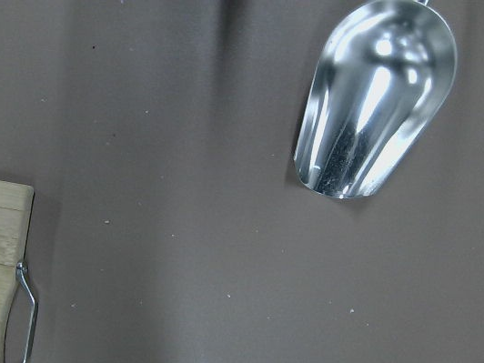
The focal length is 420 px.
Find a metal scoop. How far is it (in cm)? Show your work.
Position in the image: (385, 75)
Opposite edges: (314, 76), (432, 116)
Size in the image = √((432 - 314)² + (116 - 76)²) = 125 px
Actual size ≈ 9.4 cm
Distance from the camera = focal length × actual size / size in the image = 420 × 9.4 / 125 = 31.6 cm
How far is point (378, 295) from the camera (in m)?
0.35
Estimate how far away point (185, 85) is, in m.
0.35
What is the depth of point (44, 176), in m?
0.35
